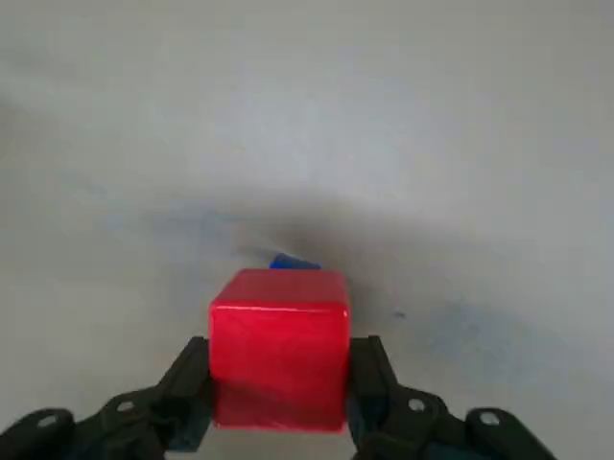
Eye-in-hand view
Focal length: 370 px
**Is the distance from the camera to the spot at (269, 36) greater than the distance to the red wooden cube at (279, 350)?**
Yes

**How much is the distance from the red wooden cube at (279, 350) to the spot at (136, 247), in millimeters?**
182

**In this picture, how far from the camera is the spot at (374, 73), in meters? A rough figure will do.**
0.24

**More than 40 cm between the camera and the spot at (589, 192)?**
No

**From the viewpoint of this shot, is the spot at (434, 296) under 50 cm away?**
Yes

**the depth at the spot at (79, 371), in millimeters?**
270

